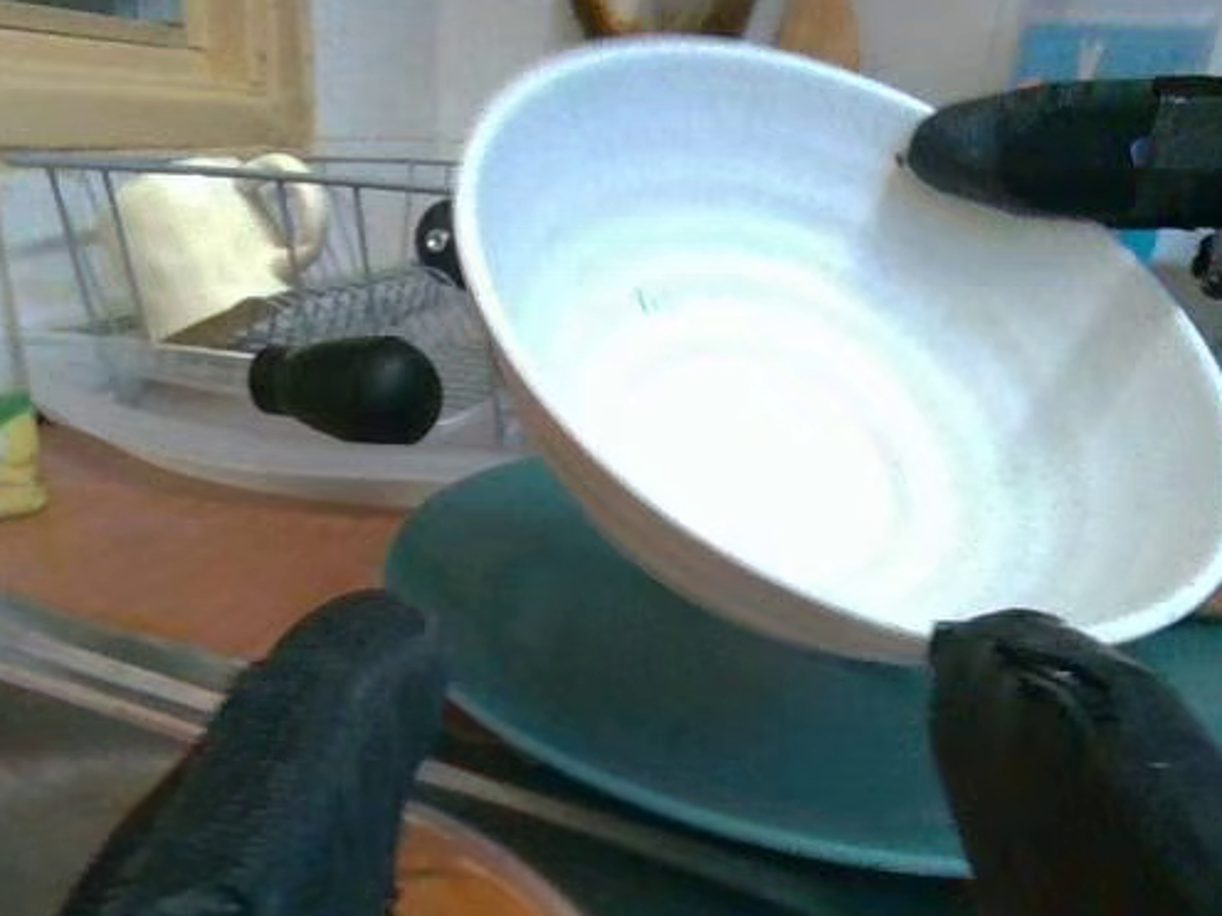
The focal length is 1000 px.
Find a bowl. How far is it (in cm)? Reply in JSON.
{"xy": [870, 408], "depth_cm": 25.6}
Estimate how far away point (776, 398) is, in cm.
25.3
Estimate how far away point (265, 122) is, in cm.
66.3
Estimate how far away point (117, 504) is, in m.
0.394
